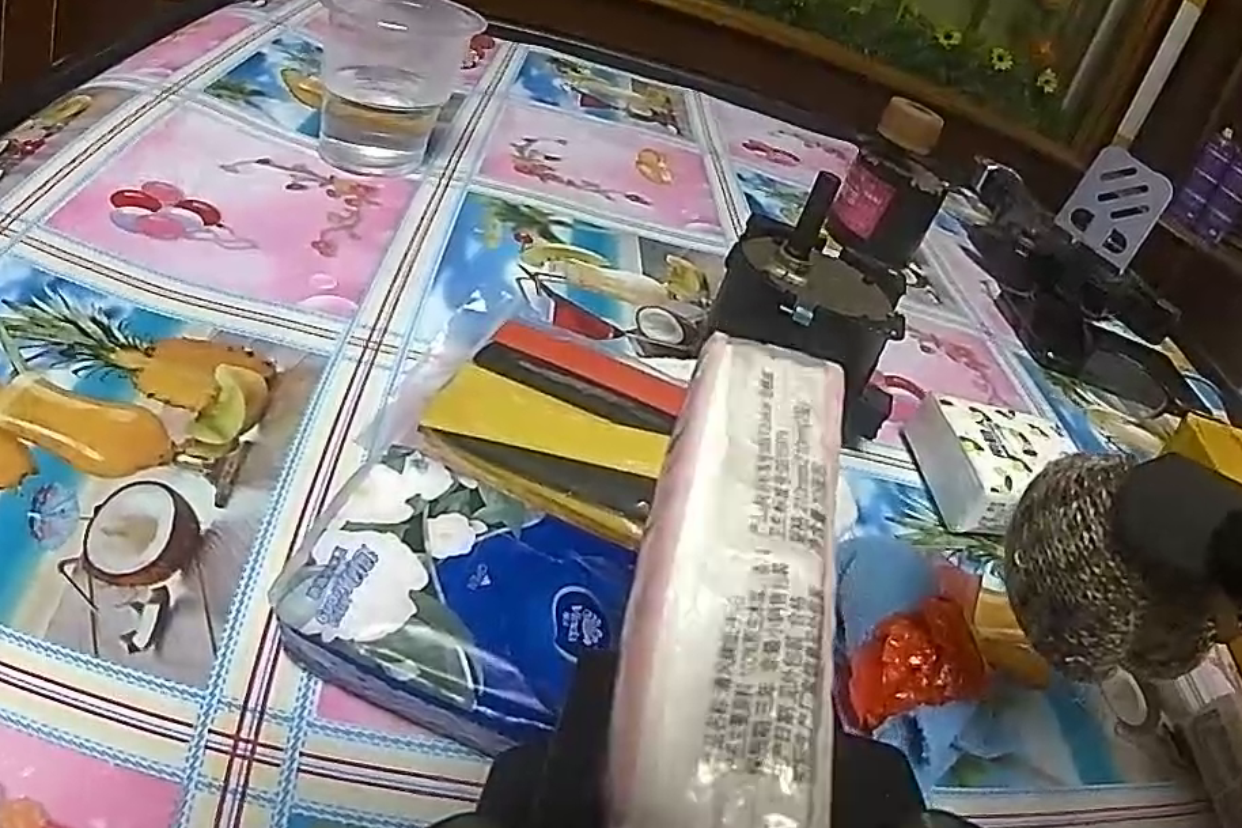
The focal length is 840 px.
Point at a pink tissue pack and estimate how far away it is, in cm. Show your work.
Pixel: (733, 616)
Endpoints: (621, 648), (831, 656)
Span in pixels = √((831 - 621)² + (656 - 648)²) = 210 px
Actual span ≈ 2.3 cm
Distance from the camera = focal length · actual span / span in pixels = 840 · 2.3 / 210 = 9.2 cm
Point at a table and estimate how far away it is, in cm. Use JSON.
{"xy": [26, 412], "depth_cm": 17.3}
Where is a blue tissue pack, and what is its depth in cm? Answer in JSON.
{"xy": [461, 602], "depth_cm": 16.4}
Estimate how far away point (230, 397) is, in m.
0.21
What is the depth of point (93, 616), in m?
0.15
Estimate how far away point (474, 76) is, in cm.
50.3
